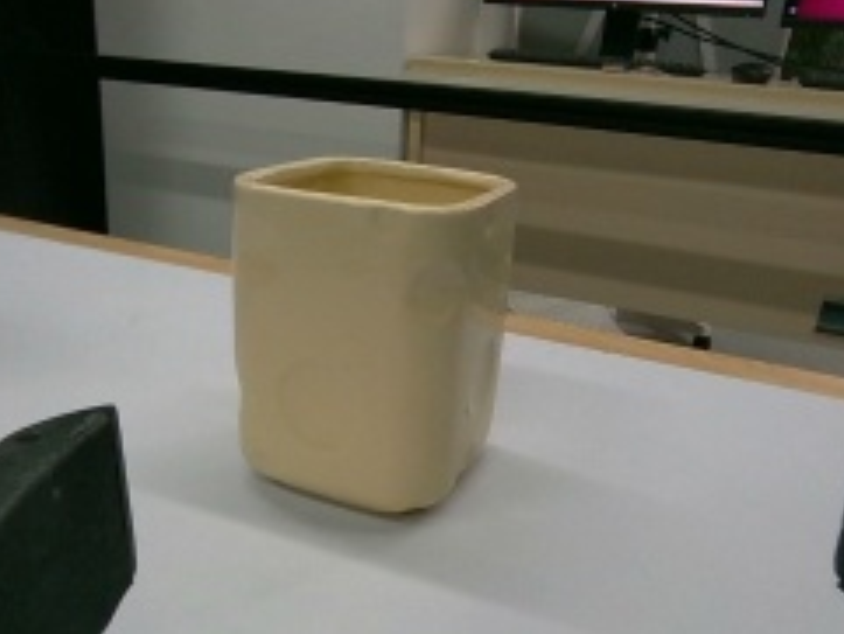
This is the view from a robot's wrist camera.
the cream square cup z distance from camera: 21.9 cm
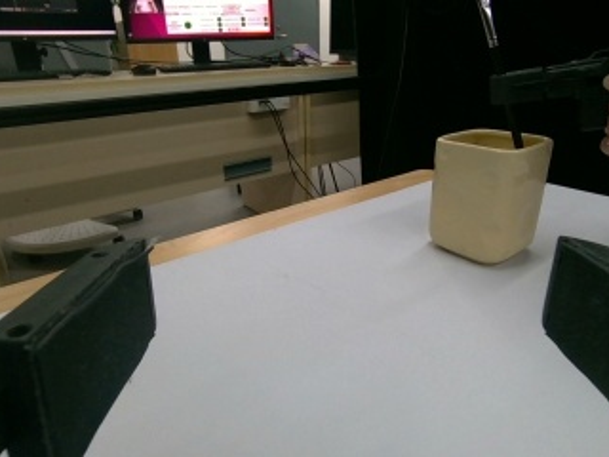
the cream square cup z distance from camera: 35.0 cm
